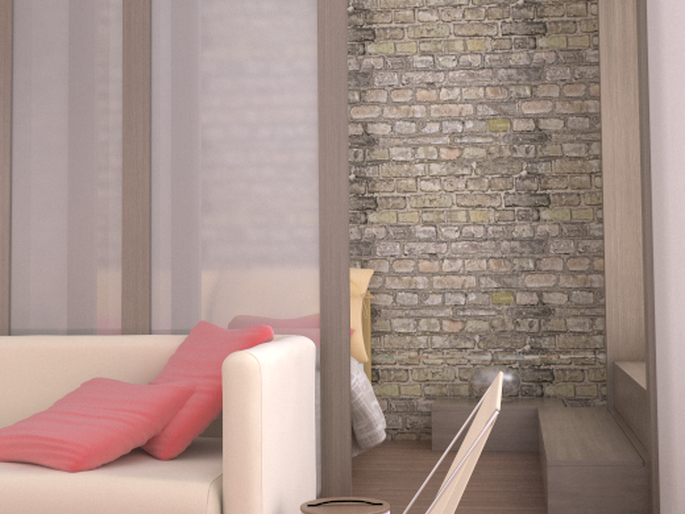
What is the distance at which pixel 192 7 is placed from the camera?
409 cm

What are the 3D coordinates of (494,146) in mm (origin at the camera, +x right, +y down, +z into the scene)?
(882, -638, 6737)

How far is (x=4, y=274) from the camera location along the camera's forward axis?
421 cm

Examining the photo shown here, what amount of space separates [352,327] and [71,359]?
282 centimetres

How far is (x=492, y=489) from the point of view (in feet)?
17.0

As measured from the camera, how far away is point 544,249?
6689mm

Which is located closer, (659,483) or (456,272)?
(659,483)

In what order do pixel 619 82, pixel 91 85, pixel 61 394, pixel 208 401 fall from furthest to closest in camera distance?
1. pixel 619 82
2. pixel 91 85
3. pixel 61 394
4. pixel 208 401

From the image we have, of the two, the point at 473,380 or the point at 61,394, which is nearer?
the point at 61,394

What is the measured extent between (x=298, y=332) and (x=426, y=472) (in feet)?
6.21

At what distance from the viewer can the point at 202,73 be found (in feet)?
13.4

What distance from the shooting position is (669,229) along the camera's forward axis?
12.6ft

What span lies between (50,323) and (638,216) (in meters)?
3.32

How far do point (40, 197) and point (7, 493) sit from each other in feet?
4.75

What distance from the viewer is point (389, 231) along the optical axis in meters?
6.82

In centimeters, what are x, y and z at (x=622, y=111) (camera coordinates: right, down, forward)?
(150, -78, 620)

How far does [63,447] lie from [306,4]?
177cm

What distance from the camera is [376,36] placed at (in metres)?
6.85

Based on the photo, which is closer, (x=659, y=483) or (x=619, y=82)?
(x=659, y=483)

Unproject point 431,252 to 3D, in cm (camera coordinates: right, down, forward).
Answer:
(52, -3, 678)

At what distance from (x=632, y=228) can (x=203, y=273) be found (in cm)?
294

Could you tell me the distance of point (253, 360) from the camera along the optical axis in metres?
2.98

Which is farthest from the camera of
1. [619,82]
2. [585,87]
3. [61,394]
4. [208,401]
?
[585,87]
